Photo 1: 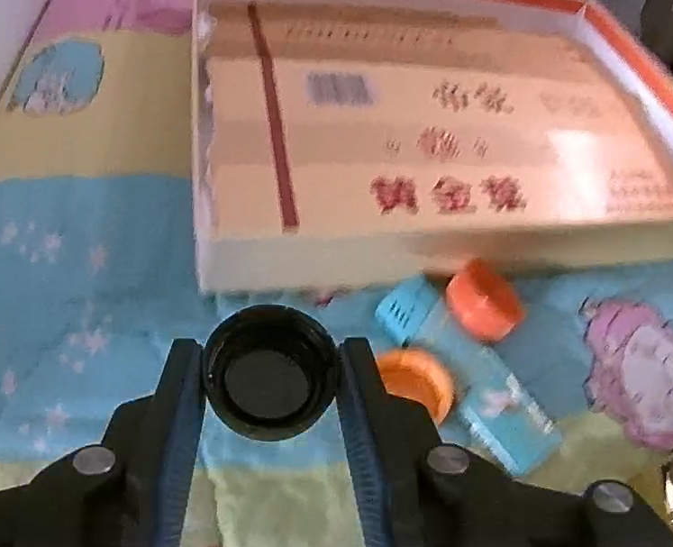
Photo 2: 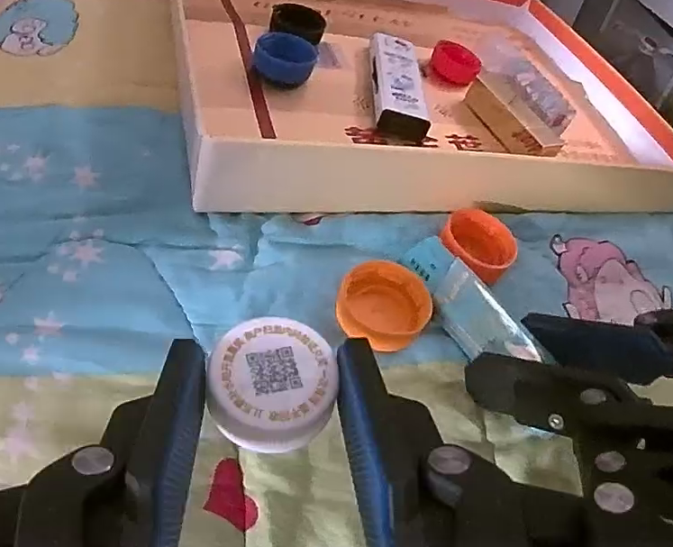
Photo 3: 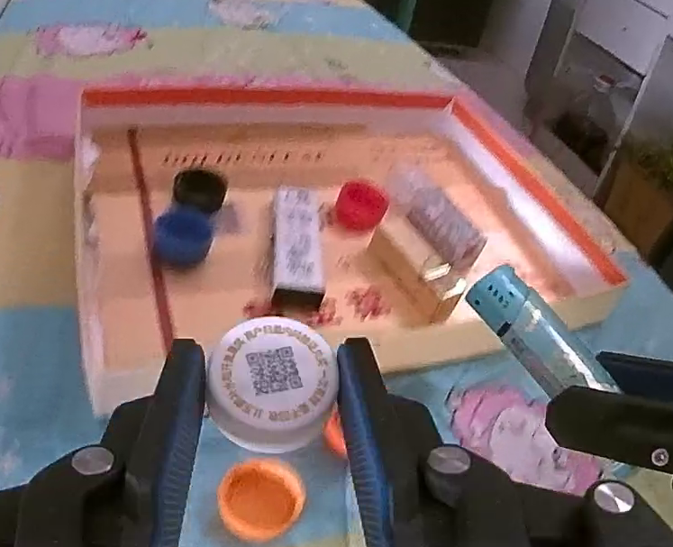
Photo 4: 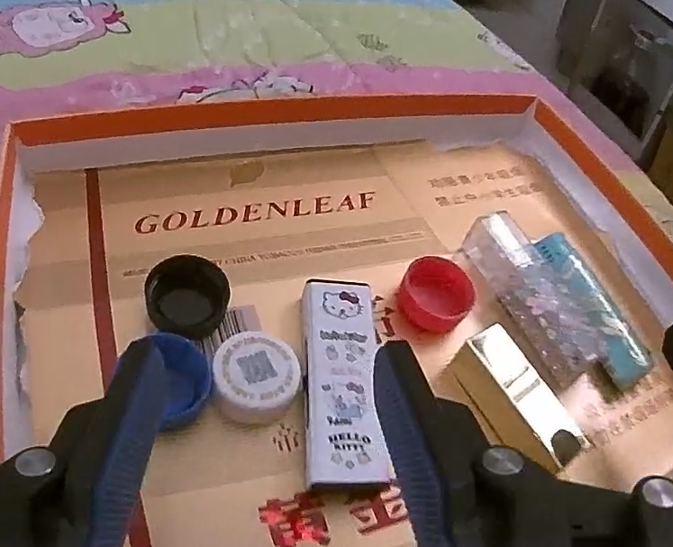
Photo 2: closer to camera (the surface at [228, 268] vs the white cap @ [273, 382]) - the white cap @ [273, 382]
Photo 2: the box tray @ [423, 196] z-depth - 21cm
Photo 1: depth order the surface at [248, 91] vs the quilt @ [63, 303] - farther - the surface at [248, 91]
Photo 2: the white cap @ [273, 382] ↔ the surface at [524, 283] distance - 13cm
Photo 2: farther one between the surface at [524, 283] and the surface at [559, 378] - the surface at [524, 283]
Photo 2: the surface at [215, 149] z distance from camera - 17cm
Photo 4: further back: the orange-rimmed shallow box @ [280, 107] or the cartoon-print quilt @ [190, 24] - the cartoon-print quilt
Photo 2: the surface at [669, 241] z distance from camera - 27cm
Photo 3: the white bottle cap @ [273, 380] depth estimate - 12cm
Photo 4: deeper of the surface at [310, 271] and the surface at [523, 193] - the surface at [523, 193]
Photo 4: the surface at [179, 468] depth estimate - 16cm
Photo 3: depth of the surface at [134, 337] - 24cm
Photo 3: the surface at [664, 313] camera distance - 35cm
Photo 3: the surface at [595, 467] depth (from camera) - 24cm
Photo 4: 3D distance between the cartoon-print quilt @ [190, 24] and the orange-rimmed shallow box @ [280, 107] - 17cm
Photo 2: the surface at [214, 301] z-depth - 17cm
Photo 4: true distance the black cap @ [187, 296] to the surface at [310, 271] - 5cm
